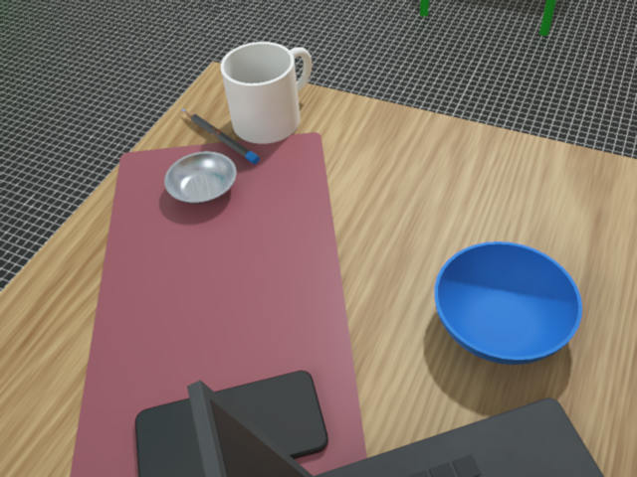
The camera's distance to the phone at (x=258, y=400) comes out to 54.1 cm.
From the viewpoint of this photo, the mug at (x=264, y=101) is 71.7 cm away.
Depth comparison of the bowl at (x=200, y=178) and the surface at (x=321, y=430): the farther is the bowl at (x=200, y=178).
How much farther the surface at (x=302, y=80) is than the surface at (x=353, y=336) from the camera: 20.2 cm.
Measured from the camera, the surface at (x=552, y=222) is 66.1 cm away.
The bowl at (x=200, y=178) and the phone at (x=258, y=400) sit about 28.5 cm from each other.
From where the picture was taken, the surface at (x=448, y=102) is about 181.2 cm away.
